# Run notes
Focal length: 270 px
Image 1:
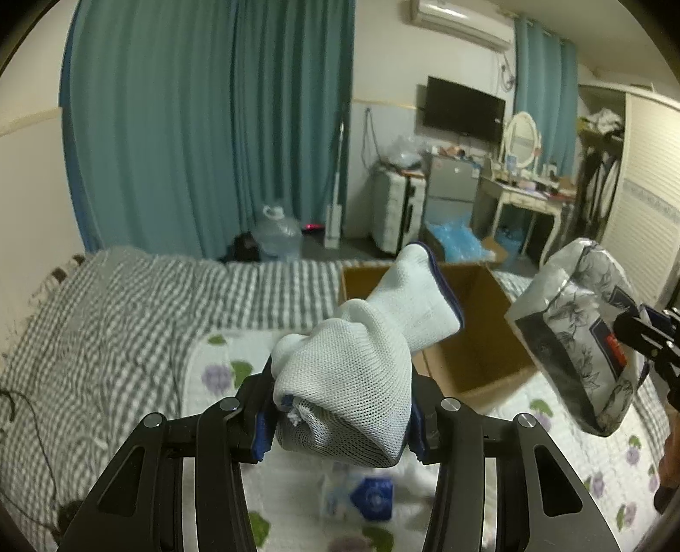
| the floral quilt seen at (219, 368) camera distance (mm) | 324 |
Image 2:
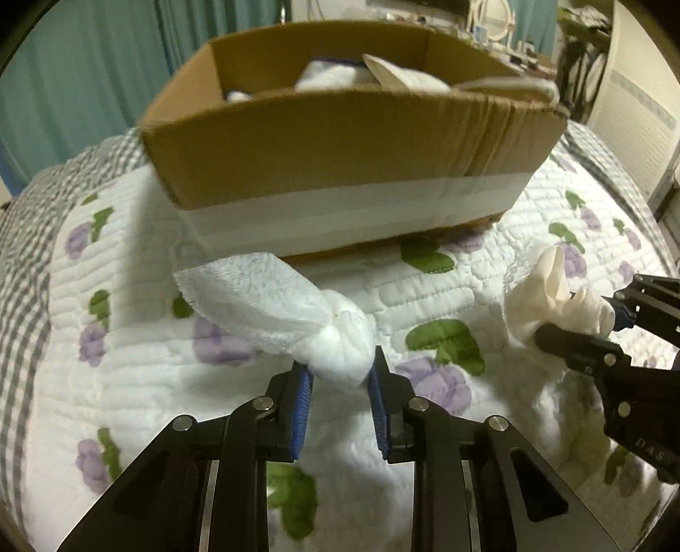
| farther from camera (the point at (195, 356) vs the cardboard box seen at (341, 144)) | point at (195, 356) |
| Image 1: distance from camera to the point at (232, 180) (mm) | 1910 |
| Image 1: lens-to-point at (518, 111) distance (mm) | 1611 |
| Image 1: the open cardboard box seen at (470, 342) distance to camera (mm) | 381 |
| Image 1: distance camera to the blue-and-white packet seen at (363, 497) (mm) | 199 |
